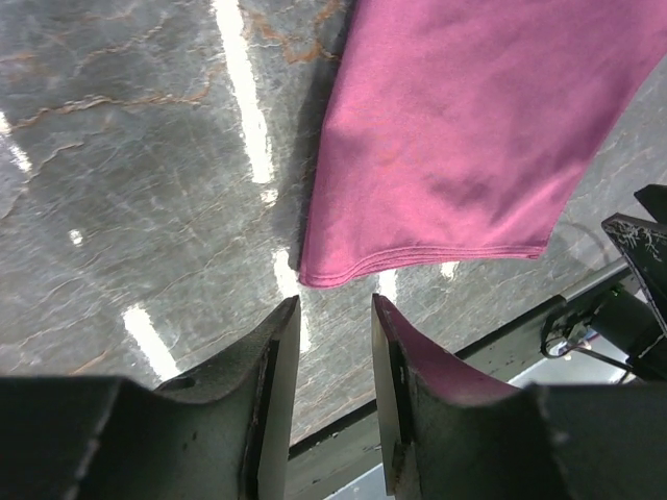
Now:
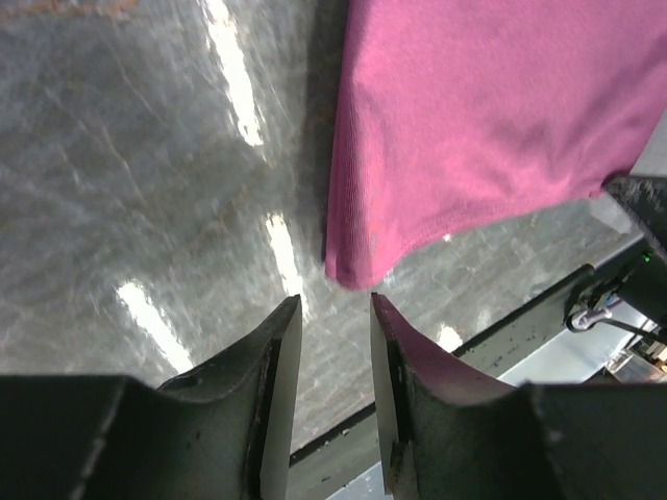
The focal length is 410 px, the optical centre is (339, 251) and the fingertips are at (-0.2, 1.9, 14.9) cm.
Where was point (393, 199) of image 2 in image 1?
[356, 224]
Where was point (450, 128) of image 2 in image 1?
[403, 178]
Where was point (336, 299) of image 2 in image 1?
[327, 305]
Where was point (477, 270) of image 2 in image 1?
[451, 291]
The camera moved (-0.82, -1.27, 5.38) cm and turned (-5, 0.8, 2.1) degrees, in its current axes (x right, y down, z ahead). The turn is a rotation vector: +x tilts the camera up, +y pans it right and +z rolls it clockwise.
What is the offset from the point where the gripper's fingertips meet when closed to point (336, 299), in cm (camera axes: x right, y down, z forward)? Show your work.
Same point in image 1: (327, 305)
Lens distortion: small
Corrected for the turn = (327, 305) rotated by (5, -0.8, -2.1) degrees = (323, 269)
Parallax in y = 269 - 299 = -30 px
Pixels from centre = 269 - 251 = 18 px
Depth = (focal length * move down - pixels from centre * move ahead) / parallax = (410 * (-1.27) - 18 * 5.38) / (-30) = (-520.7 - 96.84) / (-30) = -617.54 / (-30) = 20.6 cm
Right of the camera = (x - centre x) * depth / focal length = (336 - 339) * 20.6 / 410 = -0.2 cm
Down from the camera = (y - centre y) * depth / focal length = (299 - 251) * 20.6 / 410 = 2.4 cm
Offset = (right, down, depth) - fingertips = (-0.2, 2.4, 20.6) - (-0.2, 1.9, 14.9) = (0.0, 0.5, 5.7) cm
Would closing now pinch that exact spot? no
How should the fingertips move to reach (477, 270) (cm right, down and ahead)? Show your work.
Same point in image 1: (451, 291)
Lens distortion: small
Corrected for the turn = (451, 291) rotated by (5, -0.8, -2.1) degrees = (445, 251)
Parallax in x = 445 - 477 = -32 px
Pixels from centre = 445 - 339 = 106 px
Depth = (focal length * move right - pixels from centre * move ahead) / parallax = (410 * (-0.82) - 106 * 5.38) / (-32) = (-336.2 - 570.28) / (-32) = -906.48 / (-32) = 28.3 cm
Right of the camera = (x - centre x) * depth / focal length = (477 - 339) * 28.3 / 410 = 9.5 cm
Down from the camera = (y - centre y) * depth / focal length = (270 - 251) * 28.3 / 410 = 1.3 cm
Offset = (right, down, depth) - fingertips = (9.5, 1.3, 28.3) - (-0.2, 1.9, 14.9) = (9.7, -0.6, 13.4) cm
Would closing now pinch that exact spot? no
